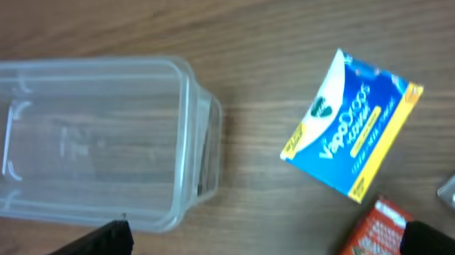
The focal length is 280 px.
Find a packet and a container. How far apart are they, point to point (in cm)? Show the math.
Packet: pixel (338, 146), depth ≈ 24.9 cm
Container: pixel (104, 124), depth ≈ 34.2 cm
Offset in the image plane ≈ 25.9 cm
Depth offset = 34.2 − 24.9 = 9.3 cm
Total distance = √(offset in the image plane² + depth offset²) = √(25.9² + 9.3²) = 27.5 cm
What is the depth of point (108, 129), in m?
0.340
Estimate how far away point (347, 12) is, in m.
0.291
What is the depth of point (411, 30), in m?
0.276
